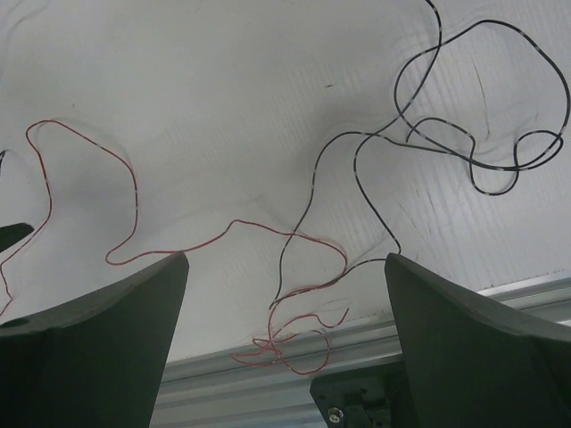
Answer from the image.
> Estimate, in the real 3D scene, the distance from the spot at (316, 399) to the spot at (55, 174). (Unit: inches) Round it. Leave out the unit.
13
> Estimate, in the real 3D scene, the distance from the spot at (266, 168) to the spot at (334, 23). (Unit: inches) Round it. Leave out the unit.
5
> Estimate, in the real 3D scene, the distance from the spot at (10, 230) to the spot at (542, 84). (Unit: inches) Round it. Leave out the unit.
15
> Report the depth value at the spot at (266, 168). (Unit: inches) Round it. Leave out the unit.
11
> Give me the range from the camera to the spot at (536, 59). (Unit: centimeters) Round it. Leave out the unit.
22
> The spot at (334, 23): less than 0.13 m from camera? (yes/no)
no
